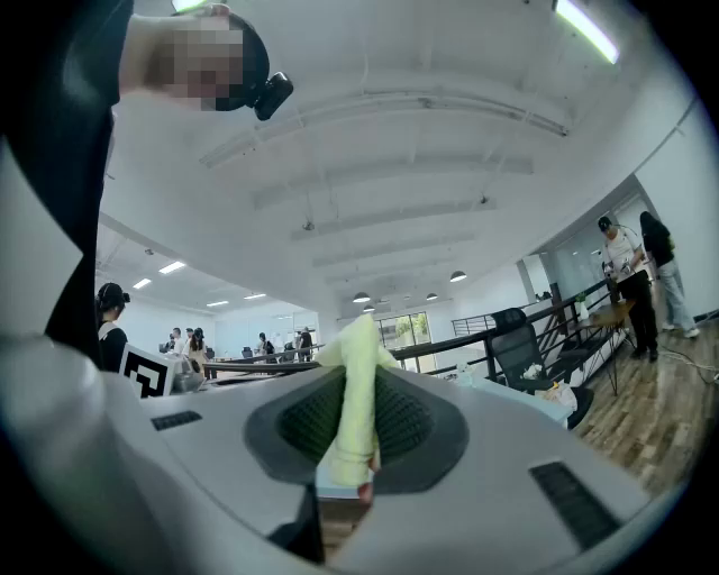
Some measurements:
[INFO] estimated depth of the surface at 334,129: 1.8 meters
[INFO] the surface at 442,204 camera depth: 3.7 meters
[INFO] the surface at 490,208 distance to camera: 3.8 meters
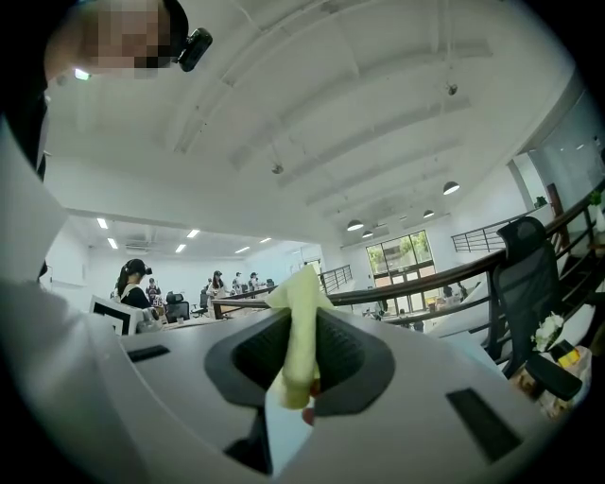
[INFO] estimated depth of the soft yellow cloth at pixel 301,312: 0.1 meters
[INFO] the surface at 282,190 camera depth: 4.0 meters
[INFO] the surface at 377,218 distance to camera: 6.1 meters
